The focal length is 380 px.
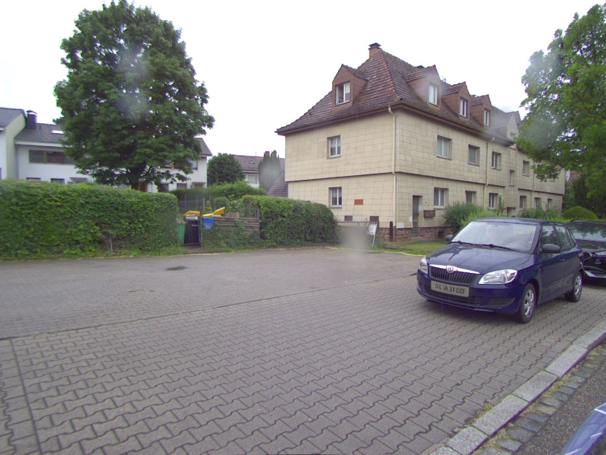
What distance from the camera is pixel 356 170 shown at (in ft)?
62.3

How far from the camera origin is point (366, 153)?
1853 centimetres

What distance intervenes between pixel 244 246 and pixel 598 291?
1094 centimetres

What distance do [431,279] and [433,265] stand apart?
20cm

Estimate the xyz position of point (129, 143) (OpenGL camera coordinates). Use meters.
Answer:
(-13.65, 6.37, -29.58)

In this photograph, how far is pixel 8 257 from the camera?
32.3ft

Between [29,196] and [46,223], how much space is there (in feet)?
2.66

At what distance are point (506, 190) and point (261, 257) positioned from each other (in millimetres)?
21479

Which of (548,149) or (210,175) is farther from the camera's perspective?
(210,175)

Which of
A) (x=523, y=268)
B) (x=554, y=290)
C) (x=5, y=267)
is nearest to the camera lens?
(x=523, y=268)

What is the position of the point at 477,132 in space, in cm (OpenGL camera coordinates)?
(1052, 549, -2254)

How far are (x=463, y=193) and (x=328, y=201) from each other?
26.3 ft

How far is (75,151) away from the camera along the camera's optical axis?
27.3 meters

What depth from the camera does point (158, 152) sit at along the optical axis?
25812 millimetres

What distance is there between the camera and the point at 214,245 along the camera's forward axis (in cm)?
1400

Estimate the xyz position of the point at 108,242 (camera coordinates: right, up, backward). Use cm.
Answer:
(-607, -44, -1179)

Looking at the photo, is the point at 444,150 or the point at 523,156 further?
the point at 523,156

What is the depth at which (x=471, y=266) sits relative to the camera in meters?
5.28

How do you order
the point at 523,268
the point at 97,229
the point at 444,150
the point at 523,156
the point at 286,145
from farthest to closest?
the point at 523,156
the point at 286,145
the point at 444,150
the point at 97,229
the point at 523,268

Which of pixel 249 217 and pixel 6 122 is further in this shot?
pixel 6 122

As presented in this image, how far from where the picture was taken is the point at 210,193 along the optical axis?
29203 millimetres

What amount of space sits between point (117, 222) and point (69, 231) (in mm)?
1346

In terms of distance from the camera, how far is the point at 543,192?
32.1m
